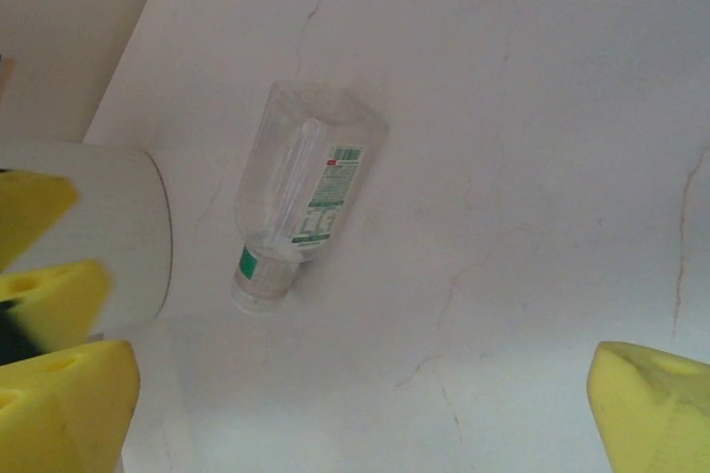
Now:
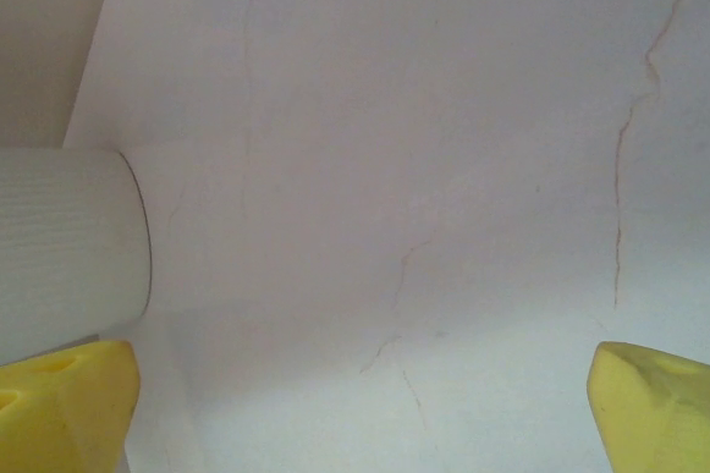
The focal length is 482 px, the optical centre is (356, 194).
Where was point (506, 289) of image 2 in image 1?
[560, 315]
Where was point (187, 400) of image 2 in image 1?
[198, 405]
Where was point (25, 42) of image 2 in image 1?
[62, 38]
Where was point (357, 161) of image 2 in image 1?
[410, 182]
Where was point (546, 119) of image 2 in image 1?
[614, 157]
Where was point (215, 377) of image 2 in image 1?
[232, 383]
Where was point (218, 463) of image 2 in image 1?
[226, 471]
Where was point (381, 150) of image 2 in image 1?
[438, 174]
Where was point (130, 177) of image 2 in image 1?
[156, 179]
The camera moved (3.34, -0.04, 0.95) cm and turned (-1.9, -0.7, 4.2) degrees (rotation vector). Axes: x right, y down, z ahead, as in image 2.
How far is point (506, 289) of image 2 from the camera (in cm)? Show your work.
Match in image 1: (560, 315)
Lens distortion: small
Corrected for the turn = (560, 315) rotated by (1.9, 0.7, -4.2) degrees = (573, 283)
Shift in x = 573 − 506 = 67 px
Pixels from centre = 573 − 356 = 217 px
Depth = (focal length × move right − pixels from centre × move ahead) ÷ shift = (482 × 3.34 − 217 × 0.95) ÷ 67 = (1609.88 − 206.15) ÷ 67 = 1403.73 ÷ 67 = 21.0 cm
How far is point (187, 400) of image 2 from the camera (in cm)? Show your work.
Match in image 1: (198, 405)
Lens distortion: small
Corrected for the turn = (198, 405) rotated by (1.9, 0.7, -4.2) degrees = (222, 396)
Shift in x = 222 − 187 = 35 px
Pixels from centre = 222 − 356 = -134 px
Depth = (focal length × move right − pixels from centre × move ahead) ÷ shift = (482 × 3.34 − (-134) × 0.95) ÷ 35 = (1609.88 − (-127.3)) ÷ 35 = 1737.18 ÷ 35 = 49.6 cm
